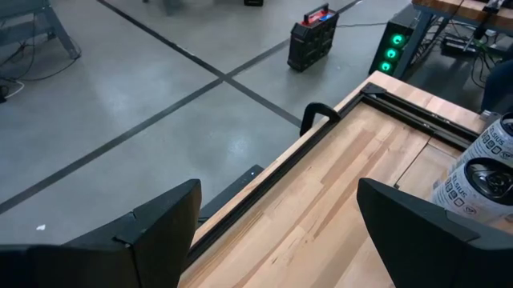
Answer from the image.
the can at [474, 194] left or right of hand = Right.
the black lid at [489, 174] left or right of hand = Right.
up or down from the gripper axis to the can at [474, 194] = Down.
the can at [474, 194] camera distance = 24.4 centimeters.
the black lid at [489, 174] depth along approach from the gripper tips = 13.1 centimeters.
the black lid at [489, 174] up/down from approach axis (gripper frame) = Down 5.7 centimeters.
